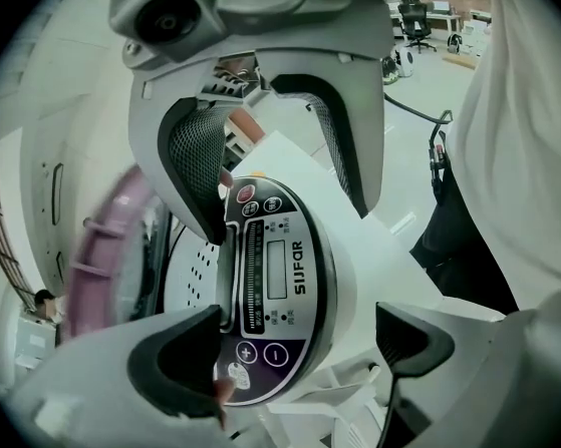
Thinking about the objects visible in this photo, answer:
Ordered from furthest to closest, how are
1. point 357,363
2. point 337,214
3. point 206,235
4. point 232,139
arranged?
point 232,139
point 337,214
point 357,363
point 206,235

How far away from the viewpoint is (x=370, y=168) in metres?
0.083

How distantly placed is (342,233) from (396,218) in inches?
43.37

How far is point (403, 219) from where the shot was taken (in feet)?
3.248

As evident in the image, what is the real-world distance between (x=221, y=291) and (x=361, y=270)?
23.7cm

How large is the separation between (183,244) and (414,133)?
2069 millimetres

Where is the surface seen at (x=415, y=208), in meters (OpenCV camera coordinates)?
(1.094, -0.138, 0.953)

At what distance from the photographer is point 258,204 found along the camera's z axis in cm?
13.1

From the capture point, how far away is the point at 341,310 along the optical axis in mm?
233

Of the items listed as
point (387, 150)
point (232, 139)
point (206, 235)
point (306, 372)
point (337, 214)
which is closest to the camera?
point (306, 372)

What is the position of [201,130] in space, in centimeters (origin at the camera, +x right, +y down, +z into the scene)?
(-6.2, -7.2, 10.2)

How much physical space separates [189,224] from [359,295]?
0.885 ft

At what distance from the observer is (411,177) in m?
1.037

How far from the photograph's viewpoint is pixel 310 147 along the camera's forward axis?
63.43 inches

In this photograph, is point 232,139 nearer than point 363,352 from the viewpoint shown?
No

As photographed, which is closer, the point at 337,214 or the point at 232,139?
the point at 337,214

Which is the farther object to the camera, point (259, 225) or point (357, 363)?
point (357, 363)

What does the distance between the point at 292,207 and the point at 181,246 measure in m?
0.268

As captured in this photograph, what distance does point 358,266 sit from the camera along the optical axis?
0.246m

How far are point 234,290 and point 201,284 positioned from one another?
7.85 inches

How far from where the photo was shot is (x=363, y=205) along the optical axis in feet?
0.327

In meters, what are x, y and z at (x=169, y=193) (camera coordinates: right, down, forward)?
(-0.080, -0.022, 0.097)

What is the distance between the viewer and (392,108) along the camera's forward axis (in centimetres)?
136.5
